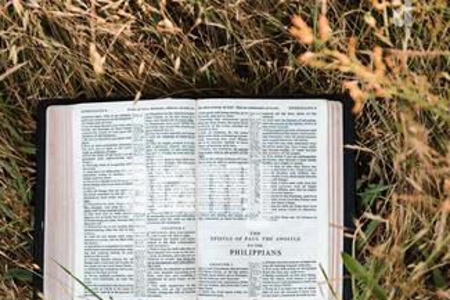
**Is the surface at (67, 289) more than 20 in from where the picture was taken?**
yes

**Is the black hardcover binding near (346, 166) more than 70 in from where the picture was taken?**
no

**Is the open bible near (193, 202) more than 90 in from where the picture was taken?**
no

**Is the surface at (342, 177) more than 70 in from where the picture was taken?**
no

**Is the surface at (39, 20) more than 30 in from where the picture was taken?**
yes

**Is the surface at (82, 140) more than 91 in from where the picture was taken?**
no

